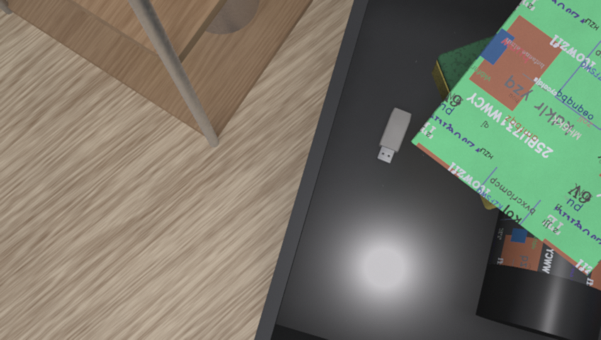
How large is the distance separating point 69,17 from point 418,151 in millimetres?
332

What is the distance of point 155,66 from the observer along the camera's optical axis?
538 millimetres

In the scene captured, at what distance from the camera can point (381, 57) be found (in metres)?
0.551

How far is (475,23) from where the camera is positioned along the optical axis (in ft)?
1.834

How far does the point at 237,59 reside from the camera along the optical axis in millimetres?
540

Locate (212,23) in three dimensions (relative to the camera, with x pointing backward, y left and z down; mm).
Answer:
(-521, 75, -125)

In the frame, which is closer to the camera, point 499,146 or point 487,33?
point 499,146

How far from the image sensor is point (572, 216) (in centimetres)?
38.2

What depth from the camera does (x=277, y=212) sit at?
20.73 inches

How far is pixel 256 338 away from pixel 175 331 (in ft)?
0.611

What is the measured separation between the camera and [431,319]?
0.510 meters

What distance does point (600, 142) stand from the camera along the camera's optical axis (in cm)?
37.6

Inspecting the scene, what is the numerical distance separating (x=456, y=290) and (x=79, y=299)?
0.316 m

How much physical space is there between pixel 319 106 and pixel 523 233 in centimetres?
20.3

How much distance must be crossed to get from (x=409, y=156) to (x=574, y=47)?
187 millimetres

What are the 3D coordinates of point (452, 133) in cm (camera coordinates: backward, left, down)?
(-39.0, -9.7, -2.3)

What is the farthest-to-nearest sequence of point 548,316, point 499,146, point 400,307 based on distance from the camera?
point 400,307, point 548,316, point 499,146

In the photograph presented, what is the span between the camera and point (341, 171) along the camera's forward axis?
0.531m

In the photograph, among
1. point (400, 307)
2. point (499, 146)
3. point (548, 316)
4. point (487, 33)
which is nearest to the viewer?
point (499, 146)

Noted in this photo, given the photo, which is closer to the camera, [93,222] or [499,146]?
[499,146]

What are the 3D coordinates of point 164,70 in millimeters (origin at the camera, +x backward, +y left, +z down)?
(-537, 119, -88)

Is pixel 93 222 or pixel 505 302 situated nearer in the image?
pixel 505 302

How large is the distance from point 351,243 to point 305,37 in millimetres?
191
